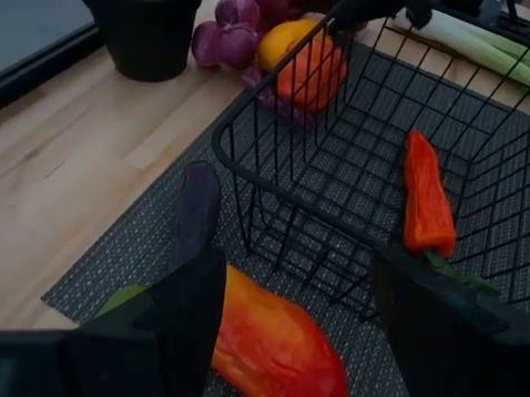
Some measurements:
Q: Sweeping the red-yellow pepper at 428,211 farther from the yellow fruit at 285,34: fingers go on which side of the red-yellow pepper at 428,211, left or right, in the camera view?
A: left
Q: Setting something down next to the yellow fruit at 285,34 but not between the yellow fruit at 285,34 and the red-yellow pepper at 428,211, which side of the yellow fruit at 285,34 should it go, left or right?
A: left
